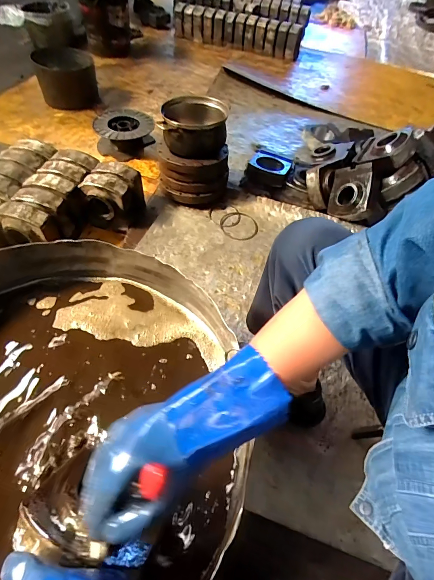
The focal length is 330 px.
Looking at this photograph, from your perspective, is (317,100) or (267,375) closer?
(267,375)

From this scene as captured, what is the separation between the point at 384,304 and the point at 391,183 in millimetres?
1120

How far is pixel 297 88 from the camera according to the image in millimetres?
2019

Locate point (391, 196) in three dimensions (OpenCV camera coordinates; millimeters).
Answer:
(641, -344, 1232)

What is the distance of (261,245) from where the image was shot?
1.192 m

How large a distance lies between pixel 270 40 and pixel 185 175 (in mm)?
1670

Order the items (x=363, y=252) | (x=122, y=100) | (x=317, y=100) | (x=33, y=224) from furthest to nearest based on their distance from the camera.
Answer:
(x=317, y=100) > (x=122, y=100) > (x=33, y=224) > (x=363, y=252)

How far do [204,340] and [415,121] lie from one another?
202.0 centimetres

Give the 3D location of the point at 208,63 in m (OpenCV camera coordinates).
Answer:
(-0.049, -1.379, 2.044)

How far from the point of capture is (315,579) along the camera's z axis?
0.659 meters

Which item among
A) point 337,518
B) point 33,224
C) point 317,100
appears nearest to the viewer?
point 337,518

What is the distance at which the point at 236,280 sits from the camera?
3.571ft

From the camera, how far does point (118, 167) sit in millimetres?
1120

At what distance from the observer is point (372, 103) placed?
2001 mm

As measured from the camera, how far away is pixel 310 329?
328 millimetres

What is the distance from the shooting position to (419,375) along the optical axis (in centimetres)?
23.9

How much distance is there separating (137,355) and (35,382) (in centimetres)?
16.8

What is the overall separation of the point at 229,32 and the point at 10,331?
2.521 metres

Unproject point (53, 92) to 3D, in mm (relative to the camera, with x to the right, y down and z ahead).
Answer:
(-817, -988, 1677)

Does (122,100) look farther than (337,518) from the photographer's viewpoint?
Yes

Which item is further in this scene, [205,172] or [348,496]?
[205,172]

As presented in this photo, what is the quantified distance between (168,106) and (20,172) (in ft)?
1.811

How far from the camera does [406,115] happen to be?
191.7 cm
